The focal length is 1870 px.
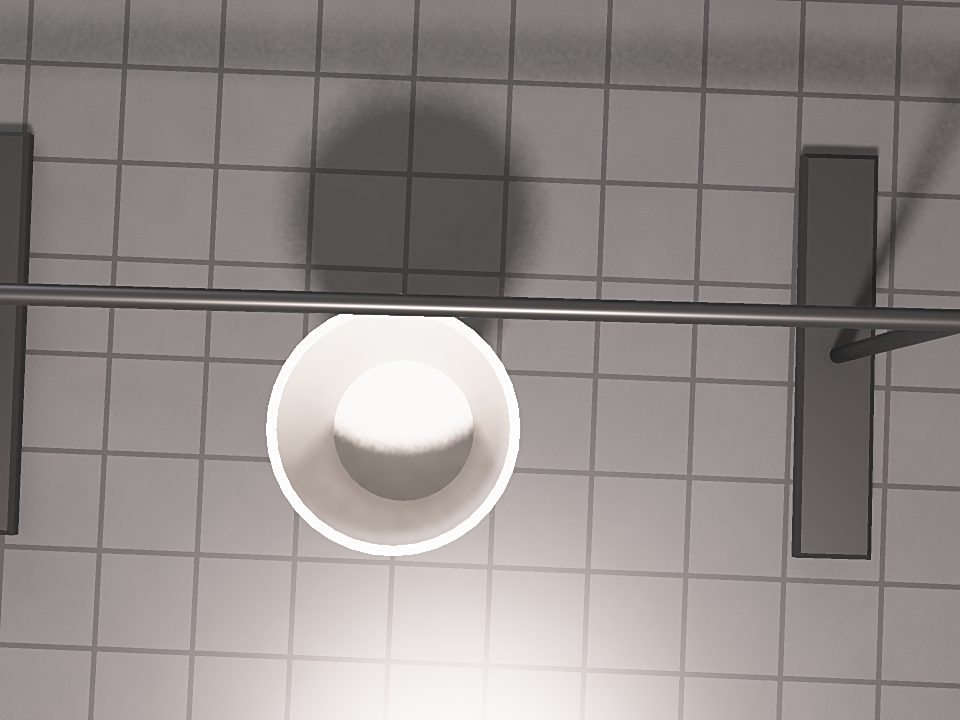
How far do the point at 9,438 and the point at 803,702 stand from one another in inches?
13.02

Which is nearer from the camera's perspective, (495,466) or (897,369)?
(495,466)

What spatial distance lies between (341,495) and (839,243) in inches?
9.68

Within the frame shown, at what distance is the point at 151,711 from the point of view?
743 millimetres

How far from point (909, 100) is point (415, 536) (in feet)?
1.009

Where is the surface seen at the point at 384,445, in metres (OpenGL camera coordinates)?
(-0.032, -0.029, -0.636)

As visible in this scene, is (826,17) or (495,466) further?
(826,17)

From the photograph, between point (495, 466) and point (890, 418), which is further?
point (890, 418)

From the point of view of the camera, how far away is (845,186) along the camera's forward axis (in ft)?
2.426

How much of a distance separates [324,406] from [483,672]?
17.3 cm

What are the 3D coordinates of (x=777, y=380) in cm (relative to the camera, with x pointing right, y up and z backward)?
(11.9, -0.8, -74.8)

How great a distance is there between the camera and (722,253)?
29.55 inches

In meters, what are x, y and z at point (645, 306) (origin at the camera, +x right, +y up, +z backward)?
(0.048, 0.015, -0.538)

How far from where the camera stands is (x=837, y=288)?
738 mm

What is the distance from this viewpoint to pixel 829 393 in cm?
73.6

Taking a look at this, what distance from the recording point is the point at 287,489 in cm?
56.4

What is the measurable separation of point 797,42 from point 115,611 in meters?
0.356

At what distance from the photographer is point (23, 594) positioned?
2.444 feet

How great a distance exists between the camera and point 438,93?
2.474 feet

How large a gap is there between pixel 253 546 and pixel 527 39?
232 millimetres

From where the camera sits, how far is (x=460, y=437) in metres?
0.636
